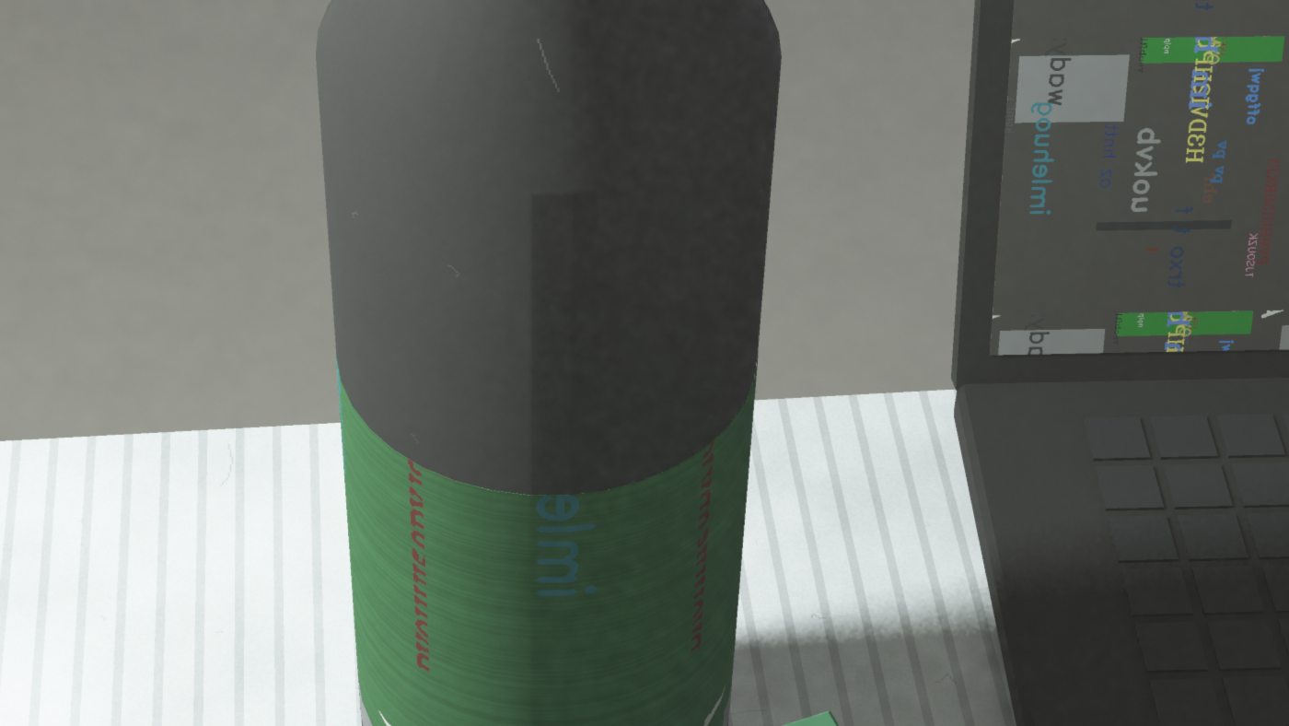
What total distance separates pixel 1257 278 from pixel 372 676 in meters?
0.29

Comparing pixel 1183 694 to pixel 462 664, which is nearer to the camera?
pixel 462 664

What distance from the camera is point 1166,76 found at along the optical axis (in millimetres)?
724

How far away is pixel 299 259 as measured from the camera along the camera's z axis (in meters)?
1.91

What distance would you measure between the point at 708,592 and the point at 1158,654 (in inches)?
6.54

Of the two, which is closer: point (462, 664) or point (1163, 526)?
point (462, 664)

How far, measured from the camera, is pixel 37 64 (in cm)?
206.9

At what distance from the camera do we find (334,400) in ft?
5.94

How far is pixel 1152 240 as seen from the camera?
74.4 centimetres

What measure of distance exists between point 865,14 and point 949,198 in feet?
0.77

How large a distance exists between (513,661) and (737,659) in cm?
14.8

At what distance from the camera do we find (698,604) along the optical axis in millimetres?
572

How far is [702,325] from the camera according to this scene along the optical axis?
51.3 cm

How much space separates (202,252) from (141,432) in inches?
7.23

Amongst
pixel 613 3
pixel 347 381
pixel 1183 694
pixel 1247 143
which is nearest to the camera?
pixel 613 3

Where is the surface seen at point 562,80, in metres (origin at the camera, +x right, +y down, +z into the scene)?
(-0.014, -0.049, 0.469)

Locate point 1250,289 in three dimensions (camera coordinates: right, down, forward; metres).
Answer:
(0.171, -0.021, 0.753)

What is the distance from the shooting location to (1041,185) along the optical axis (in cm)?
73.5

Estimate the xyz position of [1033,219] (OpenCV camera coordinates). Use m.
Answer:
(0.108, -0.040, 0.739)

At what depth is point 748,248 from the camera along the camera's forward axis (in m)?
0.51

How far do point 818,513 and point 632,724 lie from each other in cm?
16.8

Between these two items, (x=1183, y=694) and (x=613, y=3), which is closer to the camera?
(x=613, y=3)

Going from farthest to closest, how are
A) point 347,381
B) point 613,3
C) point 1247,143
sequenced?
point 1247,143
point 347,381
point 613,3
